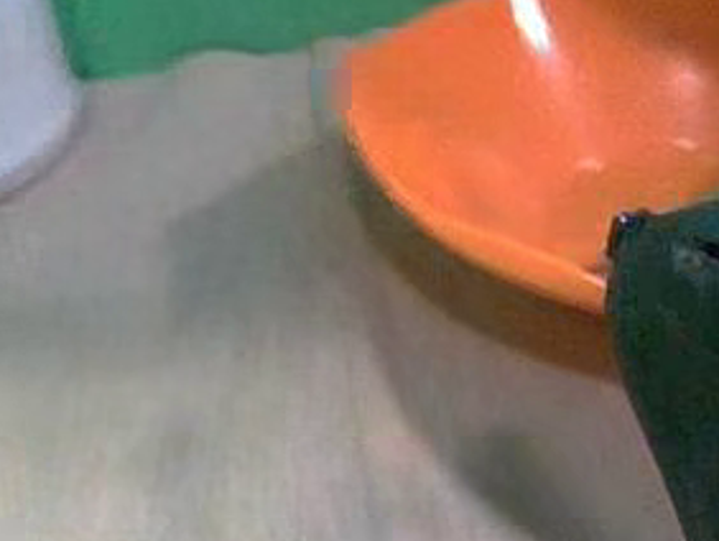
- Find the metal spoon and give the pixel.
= not in the image
